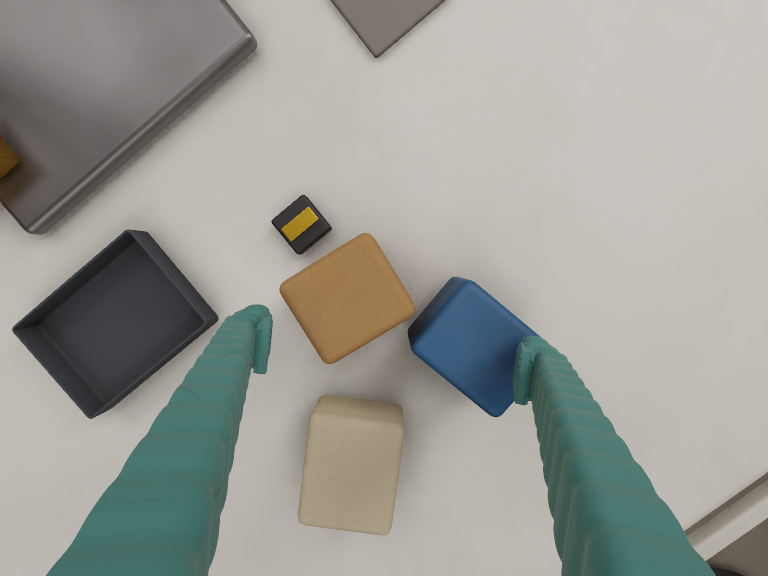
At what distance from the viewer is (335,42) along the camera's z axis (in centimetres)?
36.9

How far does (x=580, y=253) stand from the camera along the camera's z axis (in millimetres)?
381

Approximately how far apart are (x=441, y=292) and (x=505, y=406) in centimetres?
11.7

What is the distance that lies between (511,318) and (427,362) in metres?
0.079

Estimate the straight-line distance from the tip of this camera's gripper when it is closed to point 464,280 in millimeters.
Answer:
84

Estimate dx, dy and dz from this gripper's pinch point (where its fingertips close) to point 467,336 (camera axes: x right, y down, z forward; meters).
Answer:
(0.063, -0.009, 0.010)

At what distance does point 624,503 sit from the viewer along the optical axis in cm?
9.3

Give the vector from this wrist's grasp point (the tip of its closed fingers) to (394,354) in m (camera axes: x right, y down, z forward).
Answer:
(0.004, 0.021, 0.094)

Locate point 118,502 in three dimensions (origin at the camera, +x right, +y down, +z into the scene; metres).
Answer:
(-0.053, 0.043, 0.074)

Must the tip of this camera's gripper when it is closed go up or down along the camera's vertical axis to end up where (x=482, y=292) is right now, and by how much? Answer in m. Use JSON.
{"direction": "up", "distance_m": 0.045}

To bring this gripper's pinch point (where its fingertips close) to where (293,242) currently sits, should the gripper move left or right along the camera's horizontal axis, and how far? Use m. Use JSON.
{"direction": "left", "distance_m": 0.097}

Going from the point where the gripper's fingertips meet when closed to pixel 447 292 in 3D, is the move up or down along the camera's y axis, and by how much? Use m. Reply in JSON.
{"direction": "up", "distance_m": 0.045}

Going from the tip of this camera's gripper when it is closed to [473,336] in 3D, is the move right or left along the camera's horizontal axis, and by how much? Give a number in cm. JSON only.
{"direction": "right", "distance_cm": 6.7}

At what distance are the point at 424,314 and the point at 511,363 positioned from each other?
0.298 feet

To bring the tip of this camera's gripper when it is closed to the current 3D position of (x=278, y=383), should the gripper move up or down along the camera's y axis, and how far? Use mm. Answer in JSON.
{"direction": "down", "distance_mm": 53}

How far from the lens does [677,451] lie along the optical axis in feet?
1.297

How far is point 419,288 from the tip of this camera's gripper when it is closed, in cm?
10.5

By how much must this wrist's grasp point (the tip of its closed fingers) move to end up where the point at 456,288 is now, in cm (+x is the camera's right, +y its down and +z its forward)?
(5.5, -4.8, 1.7)

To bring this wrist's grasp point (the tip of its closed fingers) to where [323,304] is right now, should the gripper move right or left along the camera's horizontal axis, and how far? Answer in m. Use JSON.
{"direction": "left", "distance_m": 0.056}

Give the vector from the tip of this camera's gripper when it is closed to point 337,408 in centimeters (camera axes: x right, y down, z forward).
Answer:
(-5.2, 6.7, 5.9)
